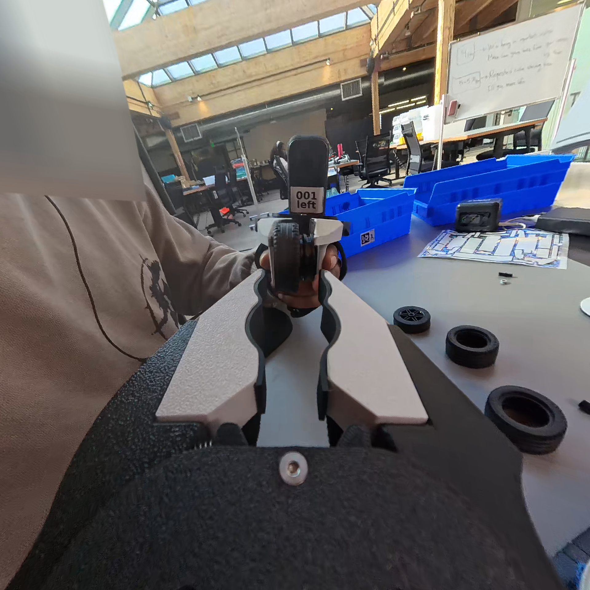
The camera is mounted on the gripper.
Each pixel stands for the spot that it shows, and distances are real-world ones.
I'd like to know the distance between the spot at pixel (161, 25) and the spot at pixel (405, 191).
About 601.4 cm.

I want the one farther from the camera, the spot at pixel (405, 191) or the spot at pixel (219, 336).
The spot at pixel (405, 191).

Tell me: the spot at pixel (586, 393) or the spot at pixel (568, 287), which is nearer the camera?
The spot at pixel (586, 393).

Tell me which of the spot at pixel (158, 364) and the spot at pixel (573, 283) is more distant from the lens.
The spot at pixel (573, 283).

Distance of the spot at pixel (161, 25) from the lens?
About 409.2 cm.

